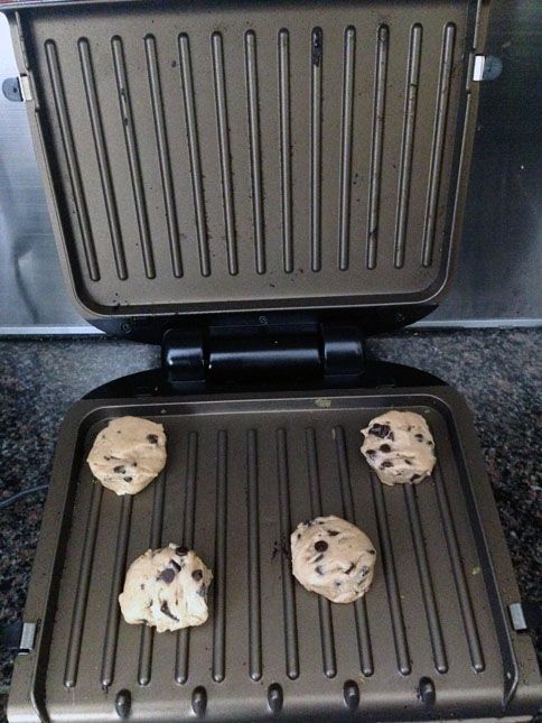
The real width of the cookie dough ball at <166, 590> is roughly 2.4 in.
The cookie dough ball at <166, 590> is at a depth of 25.8 in.
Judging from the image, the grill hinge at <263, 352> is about 5.8 in long.
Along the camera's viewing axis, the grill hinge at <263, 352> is 30.8 in out.
